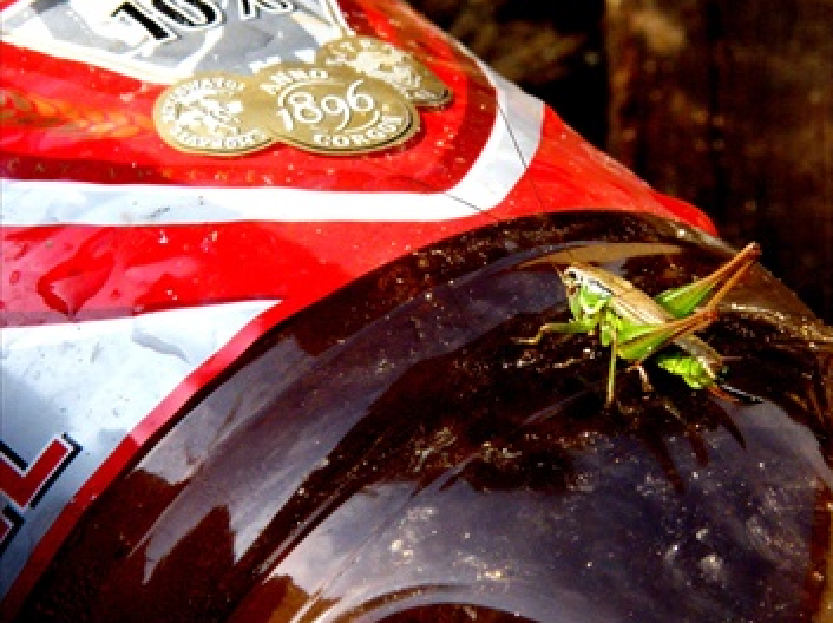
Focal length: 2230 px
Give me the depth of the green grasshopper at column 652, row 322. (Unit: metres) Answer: 0.22
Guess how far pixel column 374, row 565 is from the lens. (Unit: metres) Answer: 0.21
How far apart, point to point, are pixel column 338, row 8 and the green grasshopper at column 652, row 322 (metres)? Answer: 0.07
